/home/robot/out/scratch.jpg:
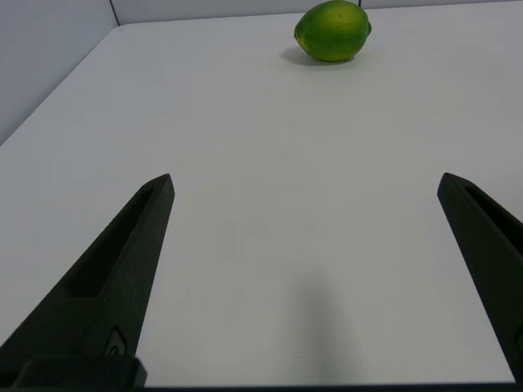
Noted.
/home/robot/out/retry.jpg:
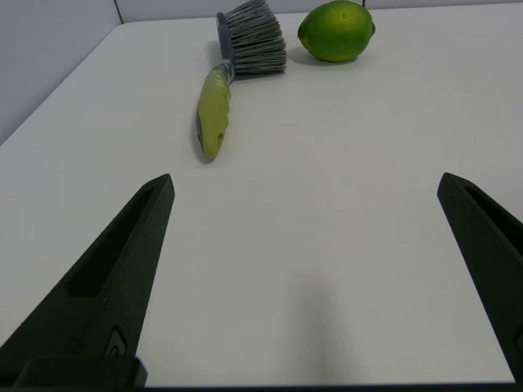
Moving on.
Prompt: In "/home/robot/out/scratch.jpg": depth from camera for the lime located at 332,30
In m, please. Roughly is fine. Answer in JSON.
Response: {"result_m": 0.39}

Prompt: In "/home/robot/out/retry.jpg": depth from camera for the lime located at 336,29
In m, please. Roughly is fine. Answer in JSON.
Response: {"result_m": 0.39}

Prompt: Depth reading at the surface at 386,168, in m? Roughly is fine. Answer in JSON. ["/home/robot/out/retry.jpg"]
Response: {"result_m": 0.28}

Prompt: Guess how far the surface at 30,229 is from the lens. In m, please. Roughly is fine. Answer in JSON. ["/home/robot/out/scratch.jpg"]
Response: {"result_m": 0.27}

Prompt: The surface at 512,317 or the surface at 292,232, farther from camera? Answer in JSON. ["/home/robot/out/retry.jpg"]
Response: {"result": "surface at 292,232"}

